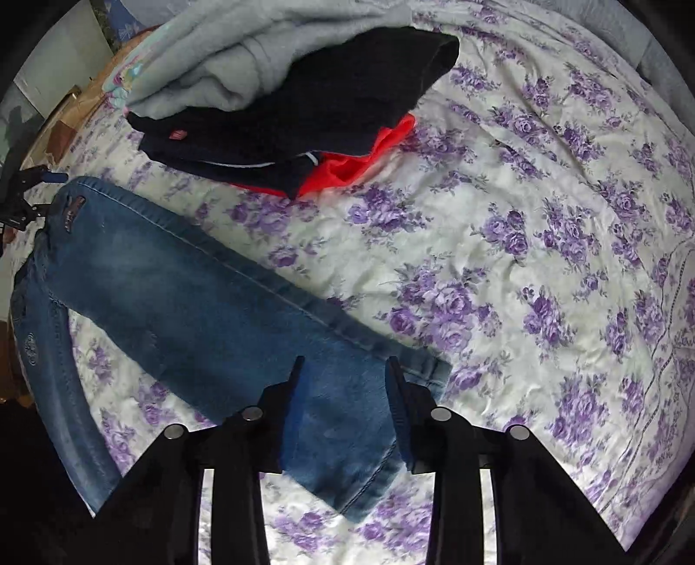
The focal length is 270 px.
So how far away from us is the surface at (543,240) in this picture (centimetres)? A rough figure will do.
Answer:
18cm
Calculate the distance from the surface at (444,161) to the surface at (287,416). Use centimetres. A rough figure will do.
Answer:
23cm
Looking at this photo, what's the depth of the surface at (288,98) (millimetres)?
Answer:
118mm
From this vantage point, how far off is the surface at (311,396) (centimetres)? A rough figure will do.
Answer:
15cm
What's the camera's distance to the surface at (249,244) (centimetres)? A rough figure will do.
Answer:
20cm
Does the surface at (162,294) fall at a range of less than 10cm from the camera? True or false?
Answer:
false
